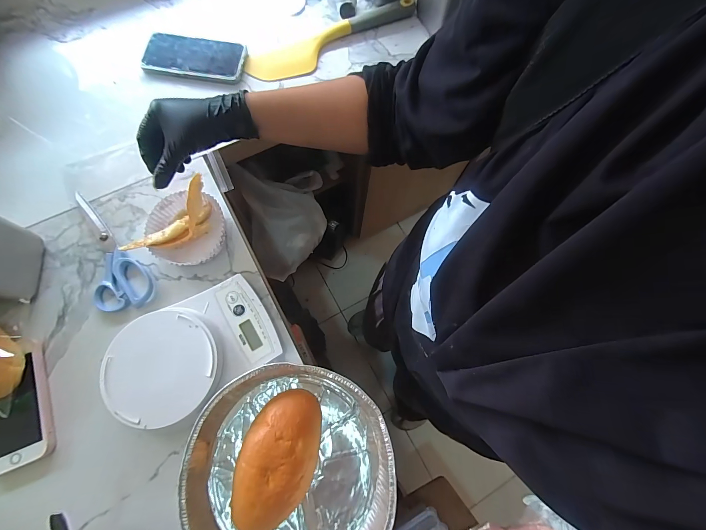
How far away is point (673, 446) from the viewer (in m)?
0.124

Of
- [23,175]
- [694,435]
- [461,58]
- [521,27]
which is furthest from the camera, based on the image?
[23,175]

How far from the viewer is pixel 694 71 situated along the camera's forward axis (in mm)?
104

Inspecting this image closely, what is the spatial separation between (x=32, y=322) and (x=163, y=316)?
0.185 m

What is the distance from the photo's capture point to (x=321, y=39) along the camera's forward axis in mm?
541

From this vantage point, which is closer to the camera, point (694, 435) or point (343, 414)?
point (694, 435)

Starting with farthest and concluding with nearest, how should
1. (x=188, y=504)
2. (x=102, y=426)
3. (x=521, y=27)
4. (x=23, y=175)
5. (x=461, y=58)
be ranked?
(x=23, y=175) > (x=102, y=426) > (x=188, y=504) > (x=461, y=58) > (x=521, y=27)

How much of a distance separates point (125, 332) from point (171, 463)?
0.160 m

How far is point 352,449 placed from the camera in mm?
365

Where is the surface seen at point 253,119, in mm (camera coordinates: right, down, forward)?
(-111, -162, 341)

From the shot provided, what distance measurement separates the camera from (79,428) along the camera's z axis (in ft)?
1.187

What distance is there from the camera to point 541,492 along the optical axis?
0.578 ft

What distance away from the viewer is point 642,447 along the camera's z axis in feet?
0.429

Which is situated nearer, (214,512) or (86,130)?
(214,512)

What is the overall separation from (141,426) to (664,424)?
420 millimetres

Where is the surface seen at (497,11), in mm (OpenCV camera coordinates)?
(72, -127, 154)

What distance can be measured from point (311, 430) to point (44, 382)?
33.2 cm

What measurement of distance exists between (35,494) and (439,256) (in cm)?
50.2

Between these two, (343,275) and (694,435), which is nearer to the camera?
(694,435)

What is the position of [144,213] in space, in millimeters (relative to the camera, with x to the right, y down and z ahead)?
(-301, -75, 443)

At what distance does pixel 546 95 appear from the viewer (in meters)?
0.155

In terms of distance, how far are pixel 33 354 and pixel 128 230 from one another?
18.4 cm

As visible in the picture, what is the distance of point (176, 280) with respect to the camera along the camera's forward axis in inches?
16.32
